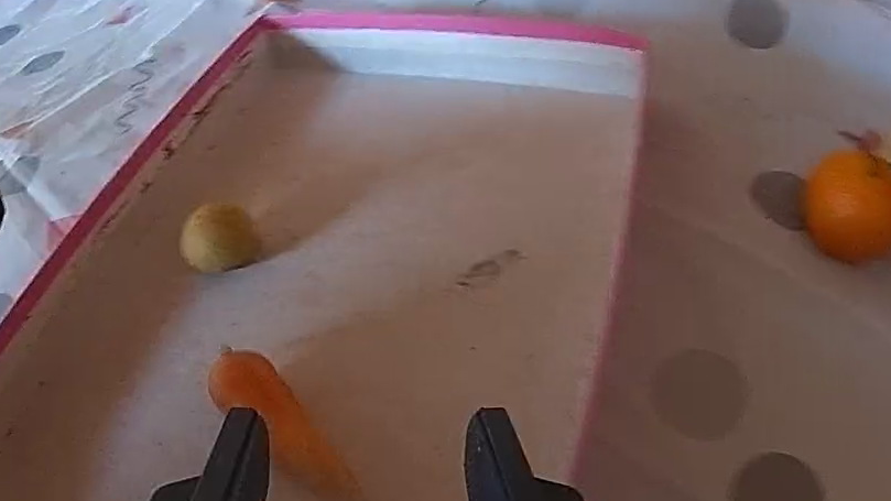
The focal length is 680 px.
**Which way, left or right, should the pink-rimmed tray at column 432, row 180 be dragged across the image to reach the yellow-green fruit at column 217, row 239?**
left

**Does the yellow-green fruit at column 217, row 239 measure narrower than 1 cm?**
no

